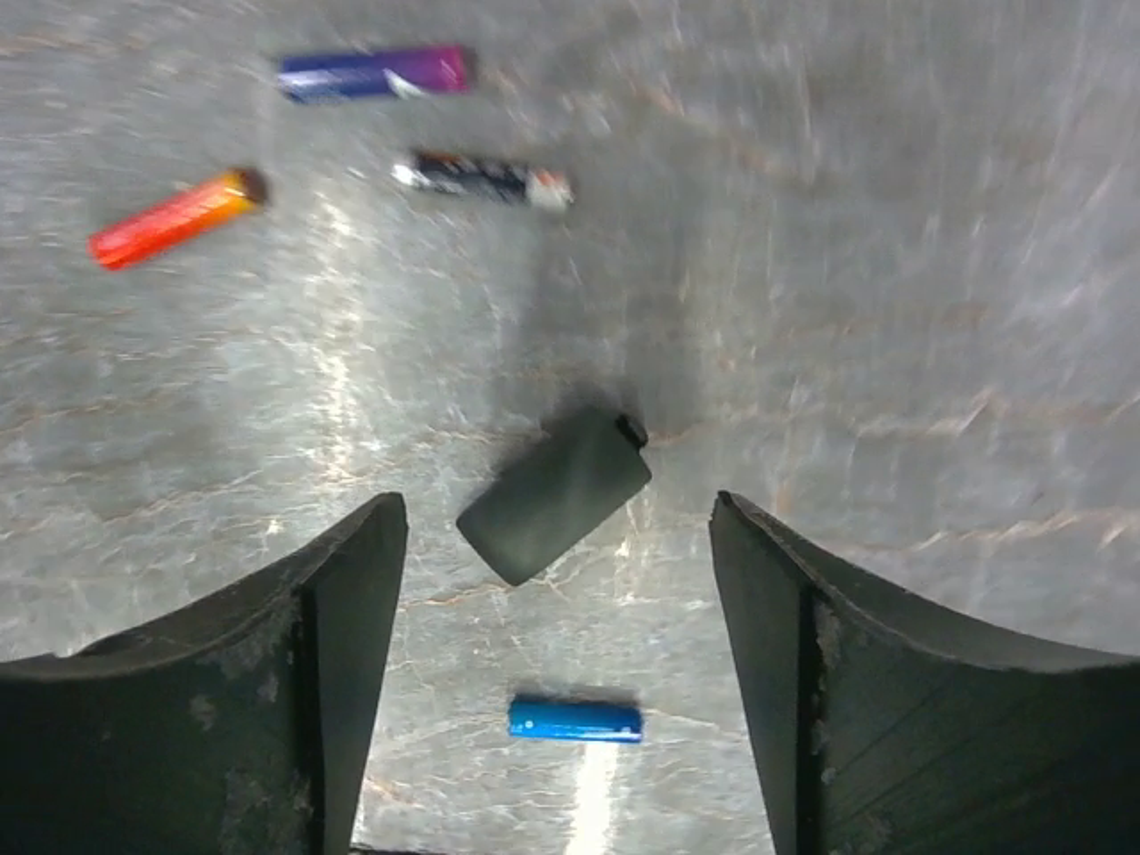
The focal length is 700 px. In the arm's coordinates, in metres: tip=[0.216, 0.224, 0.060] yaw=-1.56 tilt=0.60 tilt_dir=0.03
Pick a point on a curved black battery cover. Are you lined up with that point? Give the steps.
Curved black battery cover: at (556, 494)
Going straight down, the gripper lands at: (559, 453)
Offset right in the image ≈ -0.001 m
Offset up in the image ≈ -0.011 m
Image right, in the arm's axes = (cos(yaw), sin(yaw)) = (cos(-1.56), sin(-1.56)) = (0.011, -1.000)
Image up, in the arm's axes = (-sin(yaw), cos(yaw)) = (1.000, 0.011)
Move = offset right × image right + offset up × image up = -0.001 × (0.011, -1.000) + (-0.011) × (1.000, 0.011) = (-0.011, 0.001) m
Goal = tip + move = (0.216, 0.224) + (-0.011, 0.001) = (0.205, 0.225) m
Length of the move = √((-0.011)² + 0.001²) = 0.011 m
Lined up (within 0.02 m)? 0.011 < 0.02, so yes
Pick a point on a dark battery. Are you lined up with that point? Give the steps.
Dark battery: at (496, 179)
Going straight down, the gripper lands at: (559, 453)
Offset right in the image ≈ -0.014 m
Offset up in the image ≈ 0.071 m
Image right, in the arm's axes = (cos(yaw), sin(yaw)) = (cos(-1.56), sin(-1.56)) = (0.011, -1.000)
Image up, in the arm's axes = (-sin(yaw), cos(yaw)) = (1.000, 0.011)
Move = offset right × image right + offset up × image up = -0.014 × (0.011, -1.000) + 0.071 × (1.000, 0.011) = (0.071, 0.015) m
Goal = tip + move = (0.216, 0.224) + (0.071, 0.015) = (0.287, 0.239) m
Length of the move = √(0.071² + 0.015²) = 0.073 m
Lined up (within 0.02 m)? 0.073 ≥ 0.02, so no
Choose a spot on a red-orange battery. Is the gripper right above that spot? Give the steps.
Red-orange battery: at (232, 195)
Going straight down, the gripper lands at: (559, 453)
Offset right in the image ≈ -0.078 m
Offset up in the image ≈ 0.068 m
Image right, in the arm's axes = (cos(yaw), sin(yaw)) = (cos(-1.56), sin(-1.56)) = (0.011, -1.000)
Image up, in the arm's axes = (-sin(yaw), cos(yaw)) = (1.000, 0.011)
Move = offset right × image right + offset up × image up = -0.078 × (0.011, -1.000) + 0.068 × (1.000, 0.011) = (0.067, 0.079) m
Goal = tip + move = (0.216, 0.224) + (0.067, 0.079) = (0.283, 0.303) m
Length of the move = √(0.067² + 0.079²) = 0.104 m
Lined up (within 0.02 m)? 0.104 ≥ 0.02, so no
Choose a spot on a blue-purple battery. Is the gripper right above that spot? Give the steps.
Blue-purple battery: at (417, 72)
Going straight down, the gripper lands at: (559, 453)
Offset right in the image ≈ -0.032 m
Offset up in the image ≈ 0.095 m
Image right, in the arm's axes = (cos(yaw), sin(yaw)) = (cos(-1.56), sin(-1.56)) = (0.011, -1.000)
Image up, in the arm's axes = (-sin(yaw), cos(yaw)) = (1.000, 0.011)
Move = offset right × image right + offset up × image up = -0.032 × (0.011, -1.000) + 0.095 × (1.000, 0.011) = (0.095, 0.033) m
Goal = tip + move = (0.216, 0.224) + (0.095, 0.033) = (0.311, 0.257) m
Length of the move = √(0.095² + 0.033²) = 0.101 m
Lined up (within 0.02 m)? 0.101 ≥ 0.02, so no
